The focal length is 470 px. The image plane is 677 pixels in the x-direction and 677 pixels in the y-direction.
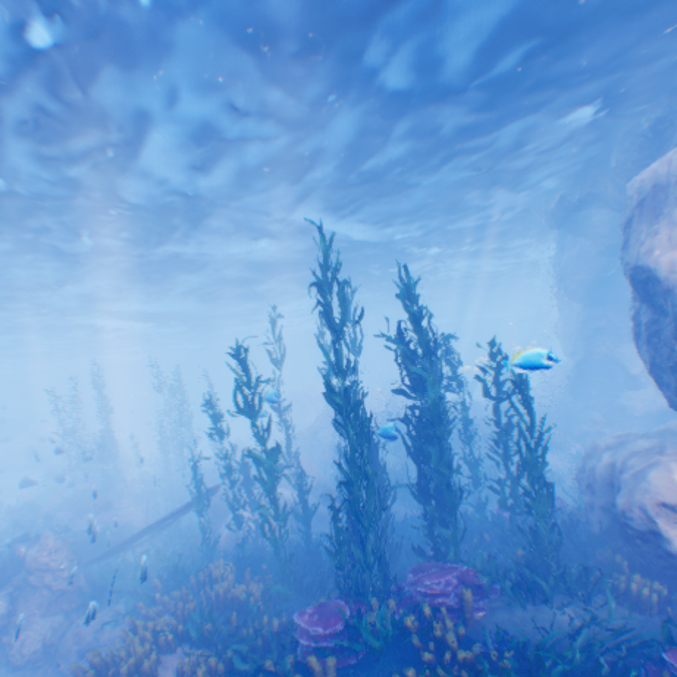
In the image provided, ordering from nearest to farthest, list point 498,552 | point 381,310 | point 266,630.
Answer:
point 266,630, point 498,552, point 381,310

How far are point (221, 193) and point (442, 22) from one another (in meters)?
9.40

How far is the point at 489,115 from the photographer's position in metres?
14.2

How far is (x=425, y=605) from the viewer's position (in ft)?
25.2

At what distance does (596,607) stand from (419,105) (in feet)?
41.3

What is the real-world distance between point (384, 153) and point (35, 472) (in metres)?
43.9

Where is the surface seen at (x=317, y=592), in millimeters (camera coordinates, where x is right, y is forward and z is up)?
(-503, 11476, -6550)

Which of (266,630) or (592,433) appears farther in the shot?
(592,433)

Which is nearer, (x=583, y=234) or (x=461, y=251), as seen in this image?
(x=583, y=234)

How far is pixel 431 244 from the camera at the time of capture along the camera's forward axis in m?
27.8

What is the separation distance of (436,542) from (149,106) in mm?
11932

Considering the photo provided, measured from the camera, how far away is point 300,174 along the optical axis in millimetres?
16491

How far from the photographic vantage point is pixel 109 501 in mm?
22305

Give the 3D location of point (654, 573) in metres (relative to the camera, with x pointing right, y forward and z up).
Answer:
(6.39, 8.62, -4.75)

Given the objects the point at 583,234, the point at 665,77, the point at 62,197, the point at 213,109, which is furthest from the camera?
the point at 583,234

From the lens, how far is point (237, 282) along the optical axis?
30.9 metres

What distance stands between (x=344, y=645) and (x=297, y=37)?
38.6 ft

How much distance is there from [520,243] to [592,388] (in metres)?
10.3

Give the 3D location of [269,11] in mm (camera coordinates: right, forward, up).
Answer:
(-1222, 9543, 5992)

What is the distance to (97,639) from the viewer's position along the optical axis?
1221cm

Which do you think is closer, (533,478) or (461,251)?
(533,478)

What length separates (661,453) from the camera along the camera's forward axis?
371 inches

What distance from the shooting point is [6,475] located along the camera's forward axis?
41.0 m
